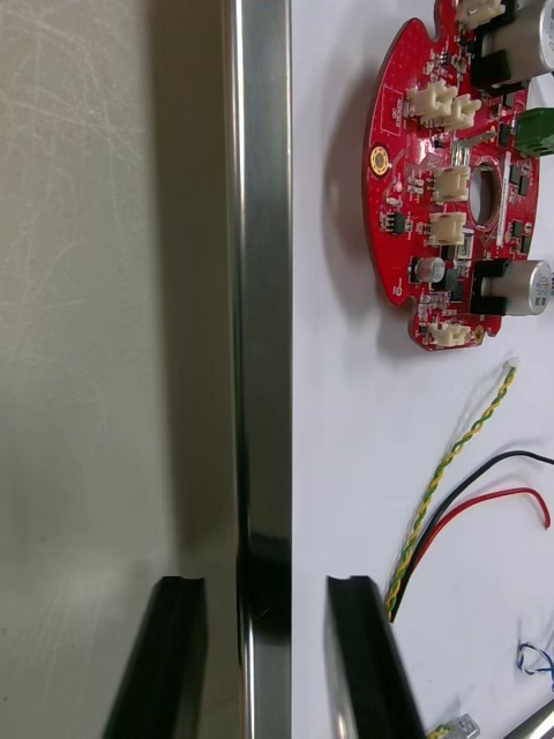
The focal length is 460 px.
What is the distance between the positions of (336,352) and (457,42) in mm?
85

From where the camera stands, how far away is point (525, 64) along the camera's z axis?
0.372ft

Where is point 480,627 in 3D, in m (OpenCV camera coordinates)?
(0.093, 0.113, 0.197)

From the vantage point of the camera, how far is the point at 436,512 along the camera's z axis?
0.546 feet

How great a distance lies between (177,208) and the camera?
102 mm

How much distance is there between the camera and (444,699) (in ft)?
0.63

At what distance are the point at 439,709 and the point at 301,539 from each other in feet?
0.42

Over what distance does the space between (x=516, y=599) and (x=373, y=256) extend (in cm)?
18.9

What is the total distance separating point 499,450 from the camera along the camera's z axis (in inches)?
7.07

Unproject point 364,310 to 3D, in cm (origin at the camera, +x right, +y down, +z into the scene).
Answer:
(2.8, -1.7, 13.3)

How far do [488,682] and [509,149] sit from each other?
22.7 centimetres

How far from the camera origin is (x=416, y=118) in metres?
0.11

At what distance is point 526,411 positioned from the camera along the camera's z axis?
0.607 ft

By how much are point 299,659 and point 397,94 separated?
16.4 centimetres

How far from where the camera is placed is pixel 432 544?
169 mm

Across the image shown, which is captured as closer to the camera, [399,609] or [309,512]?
[309,512]

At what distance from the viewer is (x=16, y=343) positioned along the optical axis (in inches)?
3.59

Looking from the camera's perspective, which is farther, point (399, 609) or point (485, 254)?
point (399, 609)

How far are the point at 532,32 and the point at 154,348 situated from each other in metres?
0.12

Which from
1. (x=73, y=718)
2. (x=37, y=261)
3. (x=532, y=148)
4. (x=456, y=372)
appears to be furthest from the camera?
(x=456, y=372)

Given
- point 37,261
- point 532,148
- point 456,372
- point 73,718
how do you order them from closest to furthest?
point 37,261 < point 73,718 < point 532,148 < point 456,372

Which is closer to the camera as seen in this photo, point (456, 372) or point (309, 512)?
point (309, 512)

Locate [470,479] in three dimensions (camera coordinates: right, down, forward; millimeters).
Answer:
(78, 42, 173)
